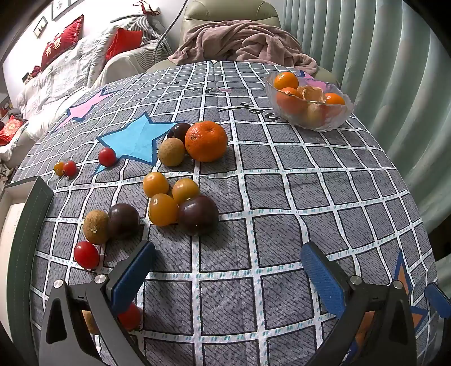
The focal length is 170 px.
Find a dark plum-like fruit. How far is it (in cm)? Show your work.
Pixel: (198, 214)
Opposite edges: (179, 224), (217, 207)
Size in pixels = sqrt((217 - 179)^2 + (224 - 207)^2) = 42 px
Physical size ≈ 2.8 cm
Distance = focal length * physical size / size in pixels = 170 * 2.8 / 42 = 11.3 cm
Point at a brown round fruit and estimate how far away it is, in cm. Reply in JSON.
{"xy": [171, 152], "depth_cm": 14.5}
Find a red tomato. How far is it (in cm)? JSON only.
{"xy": [86, 255], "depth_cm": 8.7}
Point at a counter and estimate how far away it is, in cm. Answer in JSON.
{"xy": [282, 197], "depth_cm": 13.8}
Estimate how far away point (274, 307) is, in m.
0.089
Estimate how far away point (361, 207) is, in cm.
13.1
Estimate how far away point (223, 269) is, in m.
0.104
